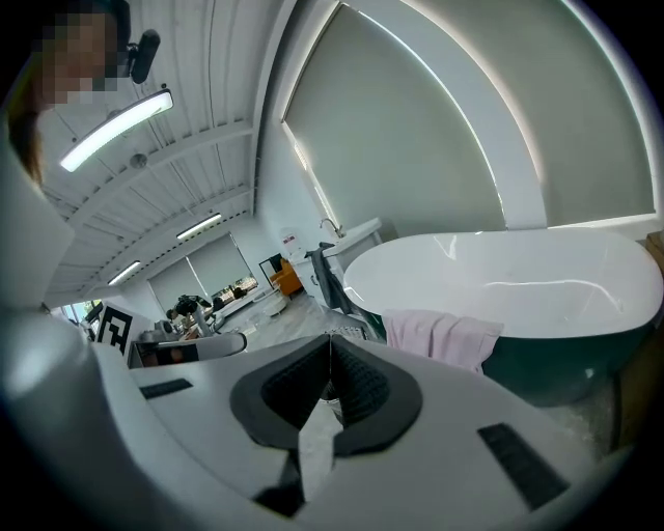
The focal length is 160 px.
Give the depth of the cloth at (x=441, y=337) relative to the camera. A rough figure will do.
Roughly 0.3 m from the viewpoint.
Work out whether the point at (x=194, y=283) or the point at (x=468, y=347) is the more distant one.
The more distant is the point at (x=194, y=283).
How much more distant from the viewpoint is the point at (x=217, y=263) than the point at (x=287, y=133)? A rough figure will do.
My estimate is 2.7 m.
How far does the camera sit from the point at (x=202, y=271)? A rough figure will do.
Around 4.1 m.
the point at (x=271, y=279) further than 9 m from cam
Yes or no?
no
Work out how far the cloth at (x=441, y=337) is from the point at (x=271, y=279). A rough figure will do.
It comes to 4.6 m.
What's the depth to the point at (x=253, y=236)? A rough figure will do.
The camera is 4.8 m from the point at (x=253, y=236).
